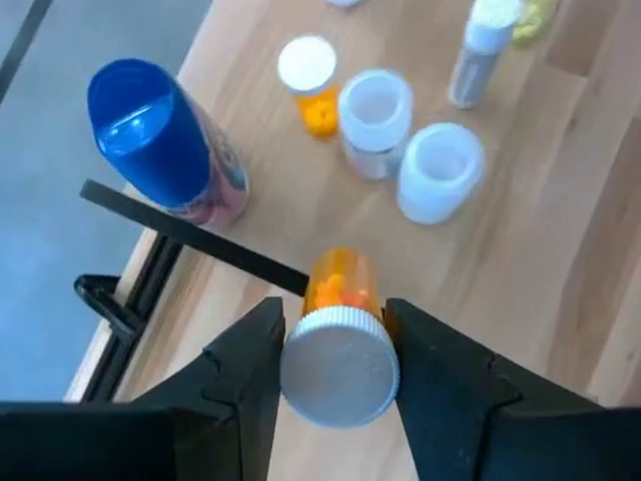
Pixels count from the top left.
- Tell me how long the blue-topped bottle at pixel <160, 139> is, end to end.
- around 9.3cm
- Would a 2.1cm slot accommodate the blue-topped bottle at pixel <160, 139> widthwise?
- nope
- Quick check: how far is the blue-topped bottle at pixel <160, 139> from the white cap at pixel <339, 358>?
- Estimated: 12.0cm.
- So how far away from us is the white cap at pixel <339, 358> in this picture?
- Somewhere near 8.6cm.
